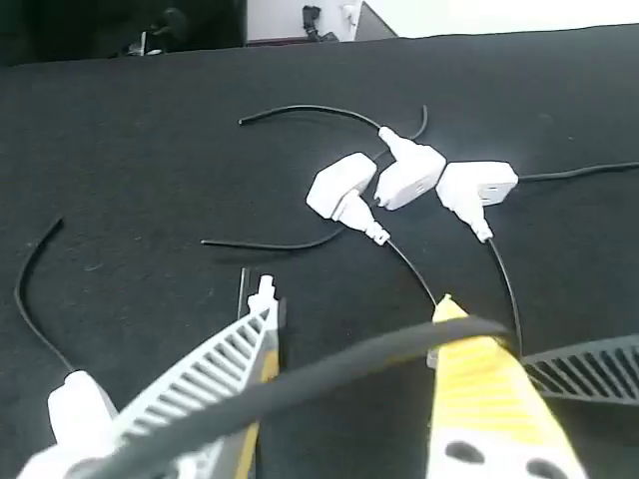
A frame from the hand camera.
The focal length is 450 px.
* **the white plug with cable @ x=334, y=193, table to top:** 3.3 centimeters
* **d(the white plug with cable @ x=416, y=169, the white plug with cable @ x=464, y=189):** 3.5 centimeters
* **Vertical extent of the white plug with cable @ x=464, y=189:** 2.6 centimeters
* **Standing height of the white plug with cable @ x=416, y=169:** 2.7 centimeters
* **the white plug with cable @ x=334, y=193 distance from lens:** 28.3 centimeters
